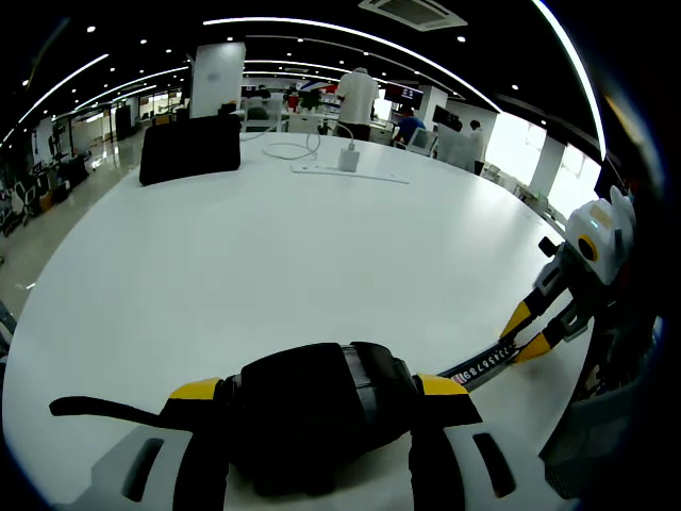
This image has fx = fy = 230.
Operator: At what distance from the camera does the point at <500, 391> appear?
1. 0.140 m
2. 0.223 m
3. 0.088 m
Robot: 1
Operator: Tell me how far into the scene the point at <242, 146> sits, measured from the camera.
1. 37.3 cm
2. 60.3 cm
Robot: 2
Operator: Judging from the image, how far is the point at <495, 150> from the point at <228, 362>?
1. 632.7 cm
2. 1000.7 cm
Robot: 1
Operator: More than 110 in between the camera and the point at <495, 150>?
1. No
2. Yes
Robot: 2
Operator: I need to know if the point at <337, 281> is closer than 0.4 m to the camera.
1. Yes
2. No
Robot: 1
